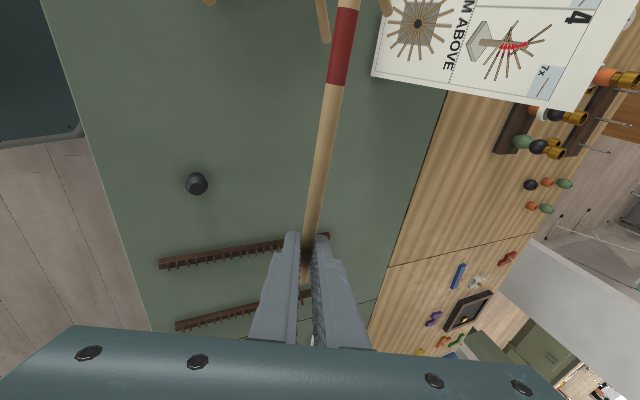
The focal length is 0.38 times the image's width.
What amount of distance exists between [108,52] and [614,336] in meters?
3.35

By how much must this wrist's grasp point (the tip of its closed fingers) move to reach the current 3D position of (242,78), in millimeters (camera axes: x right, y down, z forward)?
(-111, -229, 206)

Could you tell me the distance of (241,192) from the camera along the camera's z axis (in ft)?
1.68

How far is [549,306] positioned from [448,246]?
2.41m

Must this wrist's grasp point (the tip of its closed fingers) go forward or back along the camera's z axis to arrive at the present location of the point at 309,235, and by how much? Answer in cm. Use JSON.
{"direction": "back", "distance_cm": 2.8}

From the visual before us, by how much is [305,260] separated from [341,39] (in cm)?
13.7

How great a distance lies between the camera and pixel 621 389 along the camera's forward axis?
2.04 metres

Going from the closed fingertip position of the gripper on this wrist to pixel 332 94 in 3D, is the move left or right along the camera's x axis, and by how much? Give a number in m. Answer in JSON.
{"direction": "right", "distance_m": 0.018}

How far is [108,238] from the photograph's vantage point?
1.23 meters

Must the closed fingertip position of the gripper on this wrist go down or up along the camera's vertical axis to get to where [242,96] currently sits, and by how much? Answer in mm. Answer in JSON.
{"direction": "up", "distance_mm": 206}

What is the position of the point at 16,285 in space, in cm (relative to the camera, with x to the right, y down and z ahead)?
(-137.5, 38.7, 118.1)

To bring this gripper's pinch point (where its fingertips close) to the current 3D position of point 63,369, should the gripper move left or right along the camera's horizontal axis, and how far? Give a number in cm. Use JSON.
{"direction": "left", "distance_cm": 4.2}

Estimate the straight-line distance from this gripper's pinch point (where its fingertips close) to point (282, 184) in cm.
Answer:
34.6

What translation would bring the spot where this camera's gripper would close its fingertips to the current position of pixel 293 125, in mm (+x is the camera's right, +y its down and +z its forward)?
(-38, -175, 277)

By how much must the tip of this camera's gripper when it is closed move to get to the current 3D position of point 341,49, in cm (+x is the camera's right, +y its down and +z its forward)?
(2.2, -10.9, -8.0)

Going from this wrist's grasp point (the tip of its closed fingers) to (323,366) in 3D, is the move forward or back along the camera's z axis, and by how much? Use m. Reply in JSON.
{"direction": "back", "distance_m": 0.139}

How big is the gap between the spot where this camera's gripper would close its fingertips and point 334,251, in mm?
513

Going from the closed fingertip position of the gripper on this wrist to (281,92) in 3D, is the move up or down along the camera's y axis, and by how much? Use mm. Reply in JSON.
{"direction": "up", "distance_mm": 220}

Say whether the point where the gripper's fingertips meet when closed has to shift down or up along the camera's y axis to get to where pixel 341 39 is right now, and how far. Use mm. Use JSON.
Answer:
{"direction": "up", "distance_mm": 113}

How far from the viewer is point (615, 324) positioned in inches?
80.16
